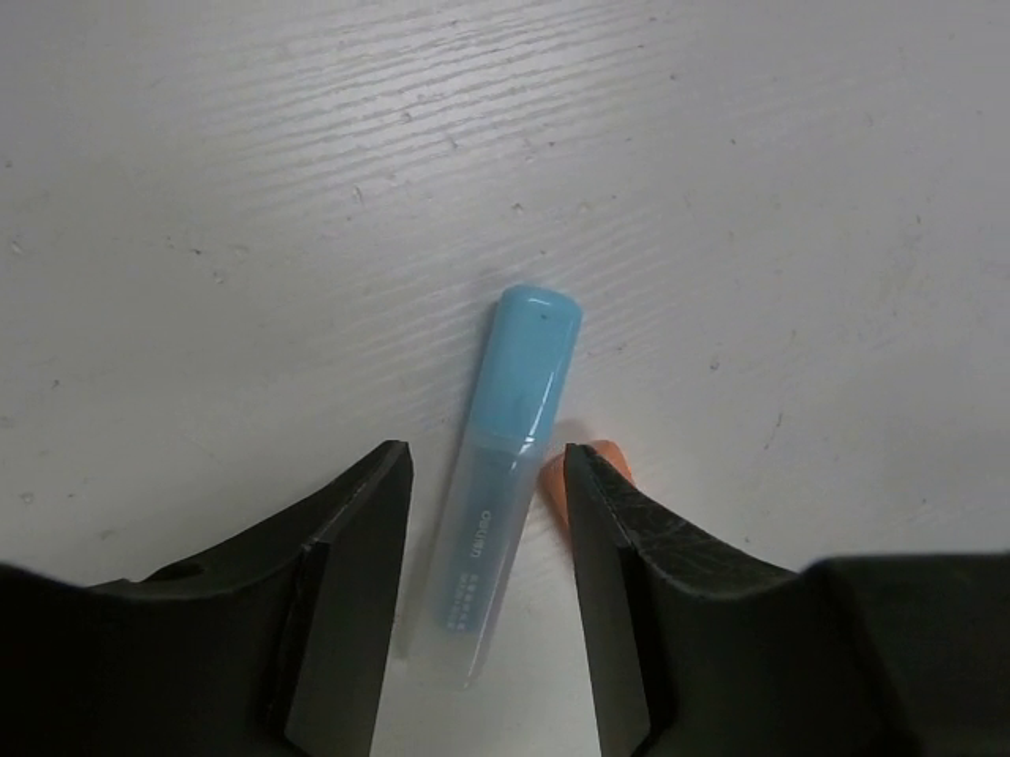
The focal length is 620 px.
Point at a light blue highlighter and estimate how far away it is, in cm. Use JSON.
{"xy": [534, 331], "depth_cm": 17.1}
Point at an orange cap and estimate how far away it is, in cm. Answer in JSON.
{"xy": [553, 473], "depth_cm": 18.4}
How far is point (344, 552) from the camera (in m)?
0.10
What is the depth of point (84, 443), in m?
0.16
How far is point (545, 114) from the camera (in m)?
0.18
